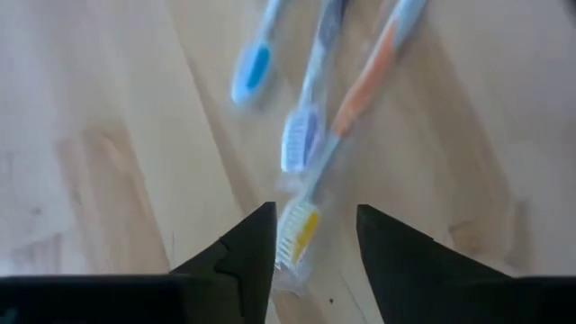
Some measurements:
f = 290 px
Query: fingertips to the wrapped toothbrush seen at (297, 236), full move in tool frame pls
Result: left by 0.7 centimeters, then down by 3.4 centimeters, then forward by 3.8 centimeters
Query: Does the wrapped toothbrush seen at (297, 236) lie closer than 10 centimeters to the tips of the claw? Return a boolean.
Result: true
